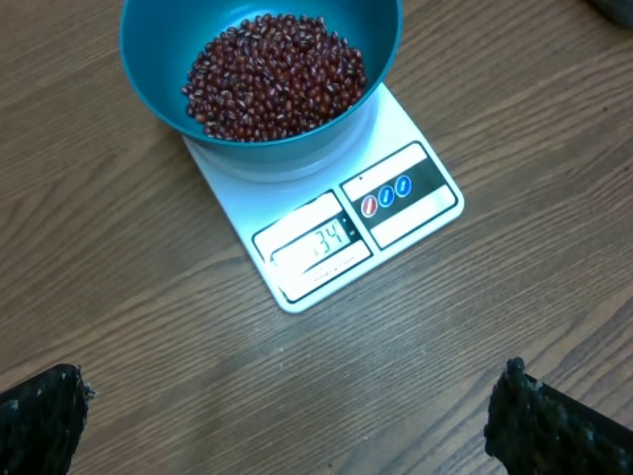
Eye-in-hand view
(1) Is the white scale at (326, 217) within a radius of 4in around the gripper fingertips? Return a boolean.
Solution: False
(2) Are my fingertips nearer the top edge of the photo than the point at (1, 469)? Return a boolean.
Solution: True.
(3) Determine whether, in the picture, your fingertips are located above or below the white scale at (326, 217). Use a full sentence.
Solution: In the picture, the fingertips are below the white scale at (326, 217).
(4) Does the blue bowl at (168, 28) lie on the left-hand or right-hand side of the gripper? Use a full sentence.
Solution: With the gripper as reference, the blue bowl at (168, 28) sits to the left.
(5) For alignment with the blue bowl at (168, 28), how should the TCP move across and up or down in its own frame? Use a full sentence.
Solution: To center the blue bowl at (168, 28) on the tool axis, the gripper moves 8.7cm to the left and 7.3cm up.
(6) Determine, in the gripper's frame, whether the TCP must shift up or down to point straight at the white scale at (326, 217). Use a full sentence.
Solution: For pointing at the white scale at (326, 217), the required vertical shift in the tool frame is down.
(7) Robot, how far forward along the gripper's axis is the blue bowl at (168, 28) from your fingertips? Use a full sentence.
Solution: Counting only the direction the gripper points, the blue bowl at (168, 28) is ahead of the jaw tips by 25.5cm.
